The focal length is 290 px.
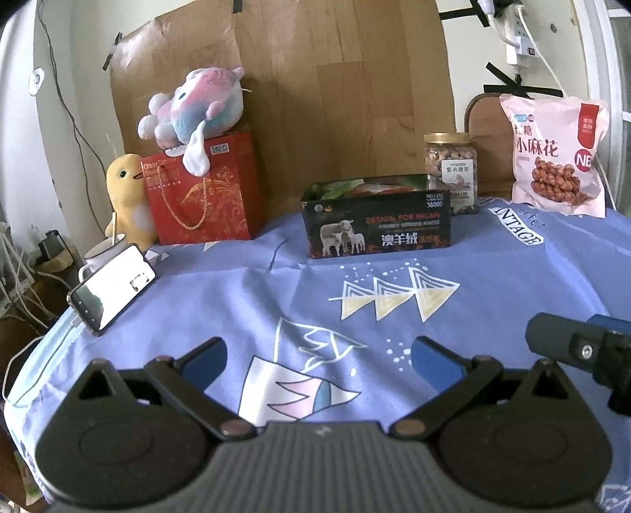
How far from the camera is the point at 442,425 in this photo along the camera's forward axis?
0.188 ft

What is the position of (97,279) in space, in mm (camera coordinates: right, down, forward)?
(-325, 14, 331)

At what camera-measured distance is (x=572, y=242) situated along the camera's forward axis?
0.991 feet

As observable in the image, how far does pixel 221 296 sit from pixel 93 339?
204 millimetres

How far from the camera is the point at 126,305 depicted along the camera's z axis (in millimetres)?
368

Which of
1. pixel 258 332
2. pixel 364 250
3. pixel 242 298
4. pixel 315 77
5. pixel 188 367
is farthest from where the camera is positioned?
pixel 315 77

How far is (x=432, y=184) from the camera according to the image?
1.368ft

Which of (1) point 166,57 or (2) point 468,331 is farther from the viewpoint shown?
(1) point 166,57

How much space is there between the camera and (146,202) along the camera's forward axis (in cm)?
48.7

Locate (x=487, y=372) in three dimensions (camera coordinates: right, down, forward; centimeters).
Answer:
(5.3, 3.3, 8.0)

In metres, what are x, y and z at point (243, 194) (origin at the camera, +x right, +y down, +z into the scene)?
(-0.135, -0.127, 0.474)

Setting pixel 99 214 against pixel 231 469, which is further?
pixel 99 214

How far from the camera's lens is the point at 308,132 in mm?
522

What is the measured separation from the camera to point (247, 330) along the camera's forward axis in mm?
292

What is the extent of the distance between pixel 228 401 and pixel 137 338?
17.2 centimetres

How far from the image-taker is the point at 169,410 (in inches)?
2.40

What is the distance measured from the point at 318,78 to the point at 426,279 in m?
0.412

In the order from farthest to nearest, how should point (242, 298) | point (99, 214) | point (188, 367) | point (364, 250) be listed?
point (99, 214) → point (364, 250) → point (242, 298) → point (188, 367)

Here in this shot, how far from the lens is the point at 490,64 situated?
40.6cm

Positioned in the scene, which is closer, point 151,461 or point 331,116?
point 151,461

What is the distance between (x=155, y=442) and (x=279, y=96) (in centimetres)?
57.3

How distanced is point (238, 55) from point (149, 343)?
0.521 meters

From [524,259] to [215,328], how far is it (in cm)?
38.6
